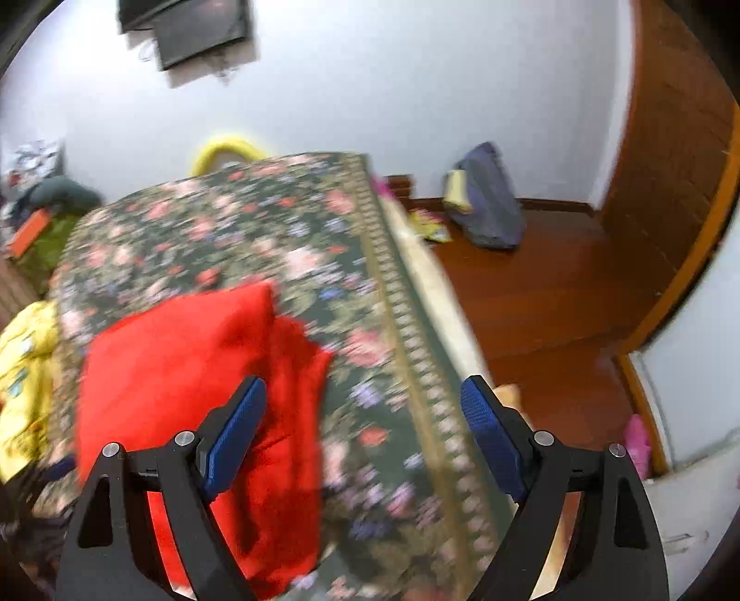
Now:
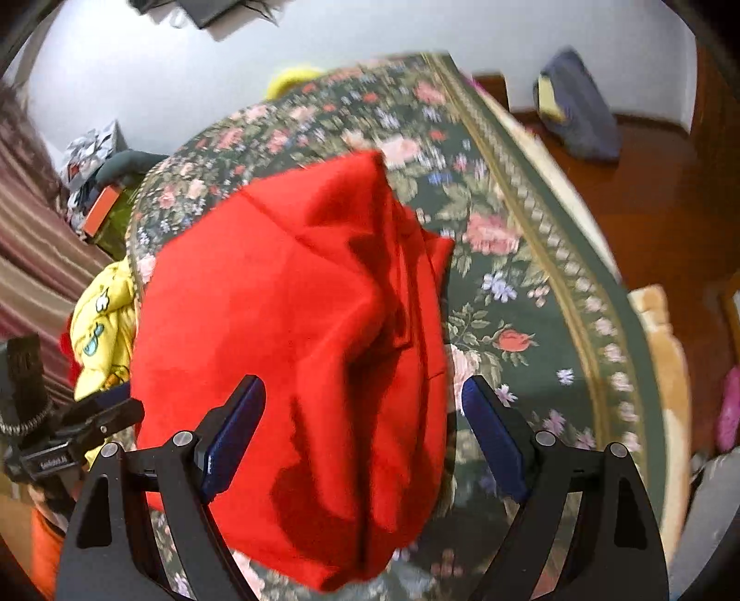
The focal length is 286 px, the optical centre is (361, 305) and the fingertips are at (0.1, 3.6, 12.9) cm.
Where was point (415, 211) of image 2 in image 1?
[306, 326]
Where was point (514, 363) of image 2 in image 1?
[372, 452]
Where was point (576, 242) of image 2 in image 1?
[436, 355]
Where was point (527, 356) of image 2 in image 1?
[381, 449]
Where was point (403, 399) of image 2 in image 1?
[283, 476]
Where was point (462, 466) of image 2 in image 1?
[334, 523]
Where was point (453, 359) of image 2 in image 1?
[323, 449]
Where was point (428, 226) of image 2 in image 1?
[316, 337]
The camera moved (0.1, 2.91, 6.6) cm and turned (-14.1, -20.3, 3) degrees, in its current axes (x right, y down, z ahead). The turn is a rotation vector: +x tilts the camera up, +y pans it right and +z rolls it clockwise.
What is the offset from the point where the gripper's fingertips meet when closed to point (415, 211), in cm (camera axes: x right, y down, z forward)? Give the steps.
In image 1: (306, 326)
Lens distortion: too large to triangulate
Depth by eye ≈ 25.0 cm
Right of the camera ≈ 5.0 cm
Down from the camera ≈ -8.6 cm
From the fingertips = (right, down, depth) - fingertips = (5.0, -8.6, 25.0) - (0.1, 3.6, 12.9) = (4.9, -12.2, 12.1) cm
Would closing now pinch that exact spot? no
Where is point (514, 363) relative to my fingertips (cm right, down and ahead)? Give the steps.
In image 1: (372, 452)
Lens distortion: too large to triangulate
Depth by eye ≈ 13.5 cm
Right of the camera ≈ 8.3 cm
Down from the camera ≈ 3.1 cm
From the fingertips = (right, down, depth) - fingertips = (8.3, 3.1, 13.5) - (0.1, 3.6, 12.9) = (8.2, -0.5, 0.6) cm
Would closing now pinch that exact spot? no
